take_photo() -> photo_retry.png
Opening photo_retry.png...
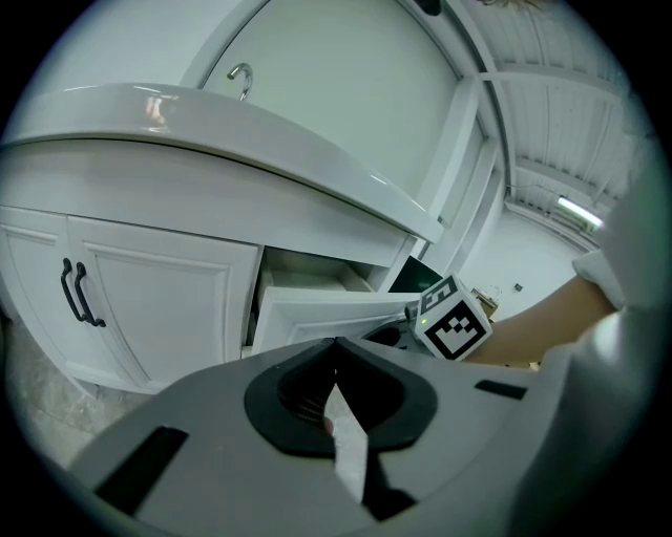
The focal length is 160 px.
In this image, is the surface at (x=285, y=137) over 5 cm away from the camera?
Yes
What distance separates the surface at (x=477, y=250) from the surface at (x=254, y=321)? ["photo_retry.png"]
Approx. 323 cm
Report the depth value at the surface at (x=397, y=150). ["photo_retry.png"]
Approx. 85 cm
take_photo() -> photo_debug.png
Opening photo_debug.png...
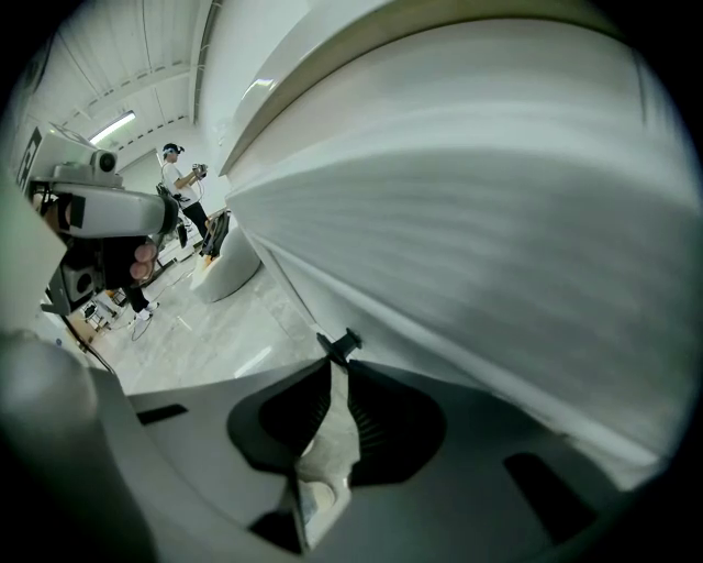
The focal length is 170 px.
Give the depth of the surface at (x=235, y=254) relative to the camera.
Approx. 116 cm
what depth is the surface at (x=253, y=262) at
Approx. 134 cm
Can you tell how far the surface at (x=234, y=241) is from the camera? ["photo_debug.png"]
Approx. 115 cm
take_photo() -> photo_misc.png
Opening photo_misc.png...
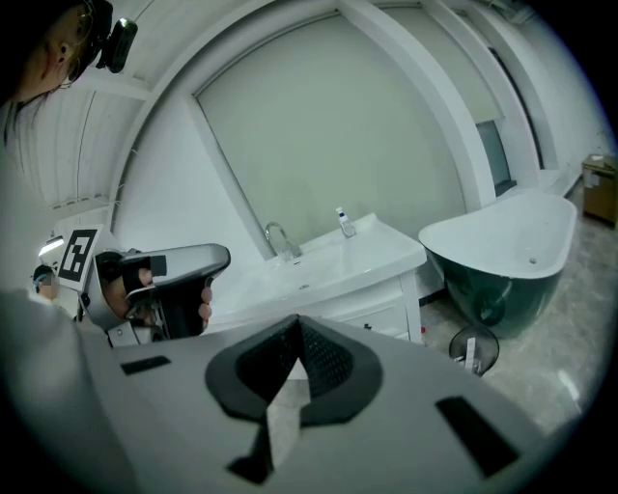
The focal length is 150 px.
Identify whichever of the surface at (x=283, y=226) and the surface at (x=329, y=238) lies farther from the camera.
The surface at (x=283, y=226)
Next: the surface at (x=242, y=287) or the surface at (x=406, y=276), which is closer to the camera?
The surface at (x=406, y=276)
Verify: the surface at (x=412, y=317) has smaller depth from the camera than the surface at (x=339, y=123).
Yes
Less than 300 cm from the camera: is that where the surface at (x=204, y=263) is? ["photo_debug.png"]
Yes
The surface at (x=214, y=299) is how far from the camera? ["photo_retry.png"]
Approx. 20 cm
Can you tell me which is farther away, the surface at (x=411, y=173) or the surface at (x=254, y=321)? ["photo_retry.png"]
The surface at (x=411, y=173)
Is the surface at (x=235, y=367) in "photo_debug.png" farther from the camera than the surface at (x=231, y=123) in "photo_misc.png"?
No
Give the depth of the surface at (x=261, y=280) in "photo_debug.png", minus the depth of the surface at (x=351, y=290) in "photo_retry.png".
84 cm
